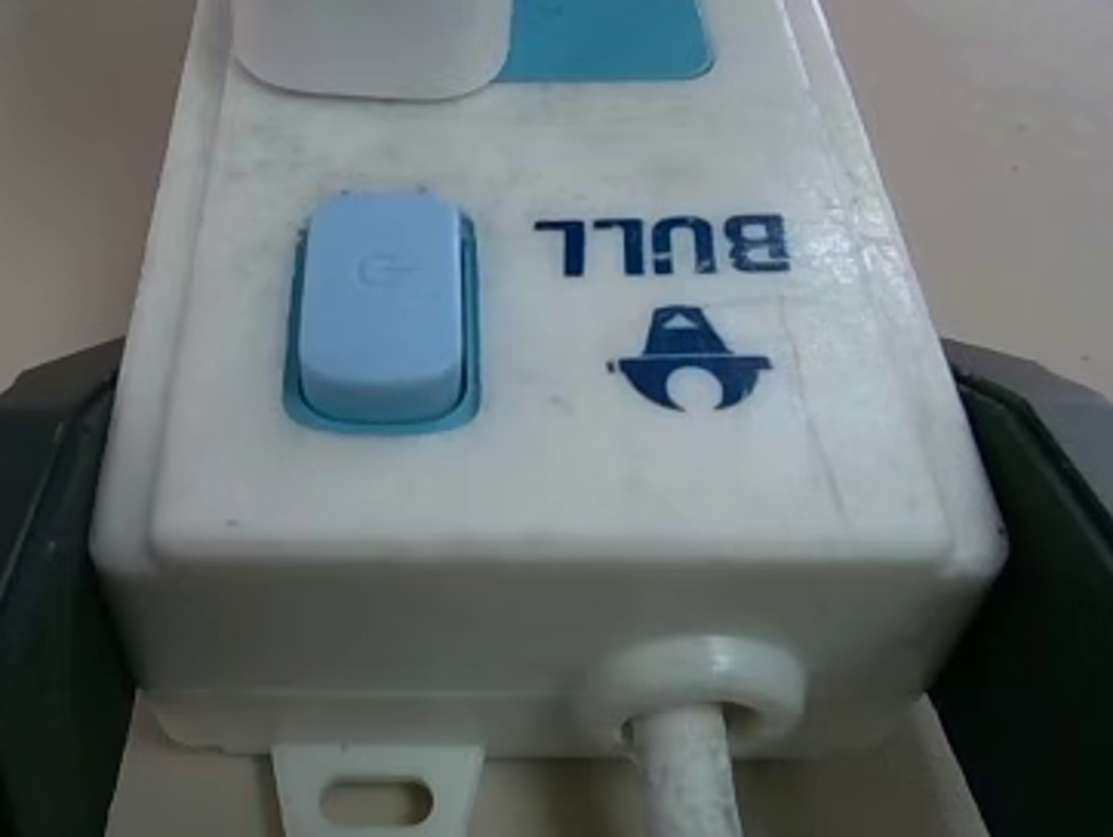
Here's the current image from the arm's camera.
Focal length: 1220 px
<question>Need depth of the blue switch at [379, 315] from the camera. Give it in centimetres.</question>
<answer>8.0</answer>
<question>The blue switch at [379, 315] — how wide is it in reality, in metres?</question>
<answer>0.011</answer>
